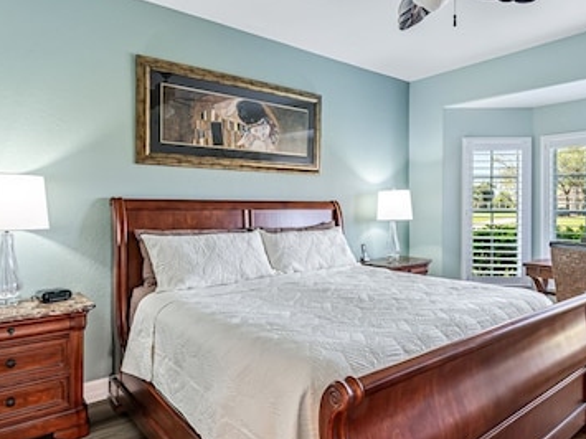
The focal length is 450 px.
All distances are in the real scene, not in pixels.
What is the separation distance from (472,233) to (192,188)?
3.08 meters

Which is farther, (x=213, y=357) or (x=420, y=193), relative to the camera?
(x=420, y=193)

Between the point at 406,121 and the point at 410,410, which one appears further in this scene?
the point at 406,121

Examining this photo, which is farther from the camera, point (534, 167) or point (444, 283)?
point (534, 167)

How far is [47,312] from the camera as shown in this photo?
8.38 feet

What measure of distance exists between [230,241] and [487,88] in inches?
119

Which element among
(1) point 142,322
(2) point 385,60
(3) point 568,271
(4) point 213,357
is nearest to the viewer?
(4) point 213,357

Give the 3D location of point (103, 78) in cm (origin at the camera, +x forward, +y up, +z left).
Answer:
(320, 98, 129)

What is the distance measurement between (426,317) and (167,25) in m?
2.82

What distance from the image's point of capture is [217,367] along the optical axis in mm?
1907

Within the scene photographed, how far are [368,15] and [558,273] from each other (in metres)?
2.54

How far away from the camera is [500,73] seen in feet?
13.7

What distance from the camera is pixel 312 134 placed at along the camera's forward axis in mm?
4276

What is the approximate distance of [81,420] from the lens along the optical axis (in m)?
2.71

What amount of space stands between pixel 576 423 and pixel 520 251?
2.55 m

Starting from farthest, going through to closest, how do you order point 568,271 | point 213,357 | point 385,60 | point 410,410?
1. point 385,60
2. point 568,271
3. point 213,357
4. point 410,410

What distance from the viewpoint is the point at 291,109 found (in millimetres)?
4111

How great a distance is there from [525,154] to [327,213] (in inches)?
91.9

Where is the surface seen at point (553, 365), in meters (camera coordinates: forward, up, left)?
(2.20, -0.74, -1.34)

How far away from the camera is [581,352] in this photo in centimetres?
240

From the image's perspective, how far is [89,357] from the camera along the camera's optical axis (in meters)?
3.22

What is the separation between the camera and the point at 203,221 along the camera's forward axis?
11.5 ft

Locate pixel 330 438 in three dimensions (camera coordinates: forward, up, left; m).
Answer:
(1.35, -0.64, -0.12)
